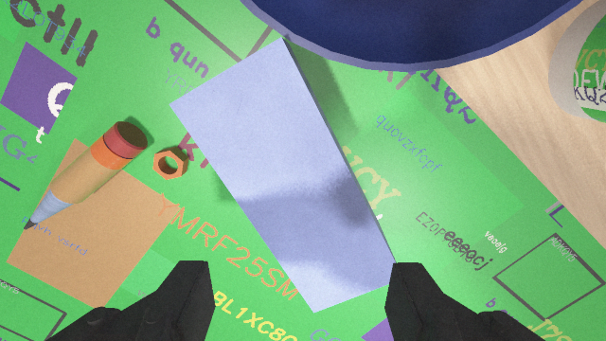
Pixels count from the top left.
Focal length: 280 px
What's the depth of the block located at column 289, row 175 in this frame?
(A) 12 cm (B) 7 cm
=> (A)
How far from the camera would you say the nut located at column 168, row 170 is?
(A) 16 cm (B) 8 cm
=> (A)
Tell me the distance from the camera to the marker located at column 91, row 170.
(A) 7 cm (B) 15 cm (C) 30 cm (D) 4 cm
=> (B)
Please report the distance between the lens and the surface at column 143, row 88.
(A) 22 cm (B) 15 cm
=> (B)
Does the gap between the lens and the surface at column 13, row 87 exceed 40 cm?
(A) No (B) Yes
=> (A)
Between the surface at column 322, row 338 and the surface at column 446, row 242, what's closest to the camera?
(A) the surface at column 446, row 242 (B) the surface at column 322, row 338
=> (A)
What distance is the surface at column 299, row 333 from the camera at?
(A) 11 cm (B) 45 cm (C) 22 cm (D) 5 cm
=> (C)
